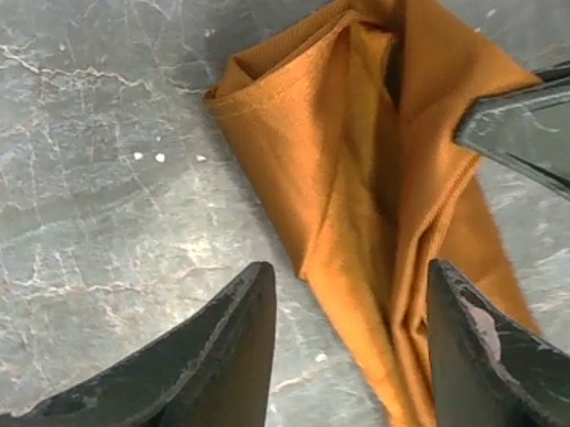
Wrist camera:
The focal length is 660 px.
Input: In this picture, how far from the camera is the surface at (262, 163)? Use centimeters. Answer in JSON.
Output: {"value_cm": 22.0}
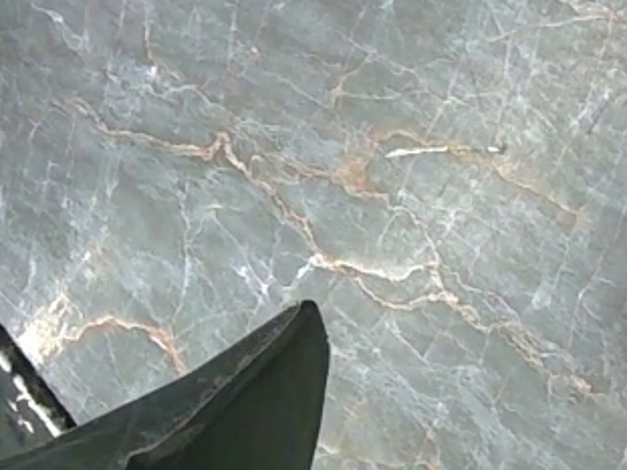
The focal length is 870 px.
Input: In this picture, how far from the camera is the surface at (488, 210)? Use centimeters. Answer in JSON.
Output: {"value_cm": 23.0}
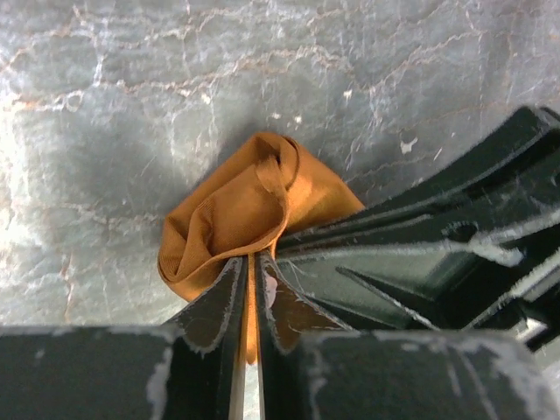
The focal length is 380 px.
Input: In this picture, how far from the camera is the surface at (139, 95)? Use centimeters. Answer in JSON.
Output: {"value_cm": 13.0}
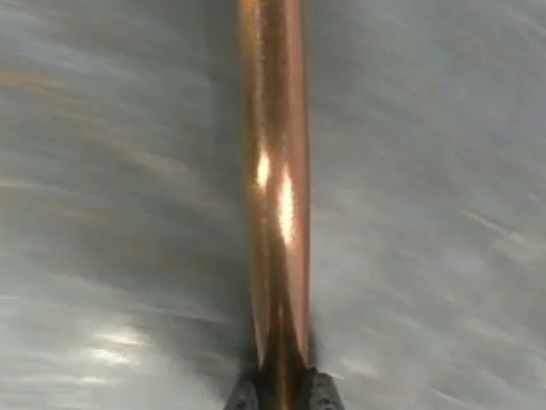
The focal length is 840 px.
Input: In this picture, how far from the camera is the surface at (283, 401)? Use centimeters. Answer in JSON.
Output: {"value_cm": 13.6}
